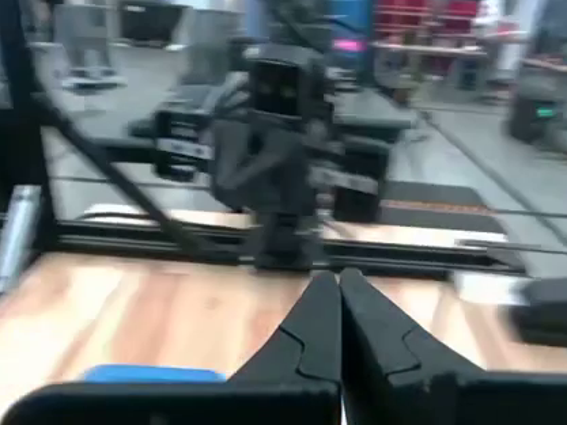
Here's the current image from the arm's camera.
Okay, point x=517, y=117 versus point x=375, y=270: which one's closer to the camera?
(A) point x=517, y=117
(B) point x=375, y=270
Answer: B
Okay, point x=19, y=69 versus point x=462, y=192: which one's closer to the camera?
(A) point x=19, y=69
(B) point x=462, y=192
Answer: A
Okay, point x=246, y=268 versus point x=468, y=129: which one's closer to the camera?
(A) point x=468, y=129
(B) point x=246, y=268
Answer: B
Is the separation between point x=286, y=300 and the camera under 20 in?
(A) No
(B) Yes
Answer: A
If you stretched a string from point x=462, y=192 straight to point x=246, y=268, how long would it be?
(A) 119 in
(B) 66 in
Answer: A
